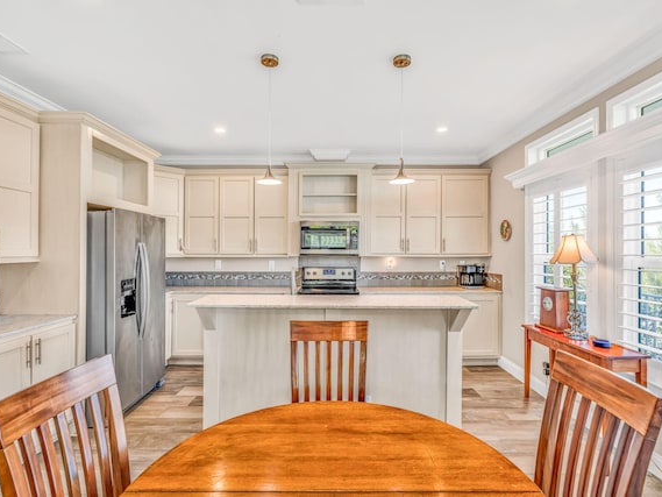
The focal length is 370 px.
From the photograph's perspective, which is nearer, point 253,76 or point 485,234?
point 253,76

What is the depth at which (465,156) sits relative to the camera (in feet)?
16.0

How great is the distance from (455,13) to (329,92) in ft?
3.91

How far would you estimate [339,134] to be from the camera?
158 inches

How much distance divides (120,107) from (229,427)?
3.16 m

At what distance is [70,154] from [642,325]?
4.19 metres

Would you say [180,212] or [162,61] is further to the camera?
[180,212]

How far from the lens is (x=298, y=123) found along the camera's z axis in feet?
12.0

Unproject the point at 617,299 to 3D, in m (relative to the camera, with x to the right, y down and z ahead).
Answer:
(2.01, 0.36, 2.58)

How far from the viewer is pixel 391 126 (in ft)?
12.2

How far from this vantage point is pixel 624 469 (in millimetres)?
904

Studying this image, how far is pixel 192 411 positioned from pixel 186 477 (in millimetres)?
2451

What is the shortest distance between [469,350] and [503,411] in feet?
4.02

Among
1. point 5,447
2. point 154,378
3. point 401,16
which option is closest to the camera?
point 5,447

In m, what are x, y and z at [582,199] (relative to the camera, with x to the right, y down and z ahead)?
(2.02, -0.39, 2.95)

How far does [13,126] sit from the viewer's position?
249 cm

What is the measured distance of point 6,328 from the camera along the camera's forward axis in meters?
2.28

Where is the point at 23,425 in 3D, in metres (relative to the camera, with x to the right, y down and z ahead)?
(-0.78, 0.45, 0.92)

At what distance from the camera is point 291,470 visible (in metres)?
1.02

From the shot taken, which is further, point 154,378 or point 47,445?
point 154,378

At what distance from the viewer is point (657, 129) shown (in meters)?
2.11

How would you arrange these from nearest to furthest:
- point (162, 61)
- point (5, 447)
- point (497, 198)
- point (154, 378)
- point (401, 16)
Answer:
point (5, 447) < point (401, 16) < point (162, 61) < point (154, 378) < point (497, 198)

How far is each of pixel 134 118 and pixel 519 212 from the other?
4045mm
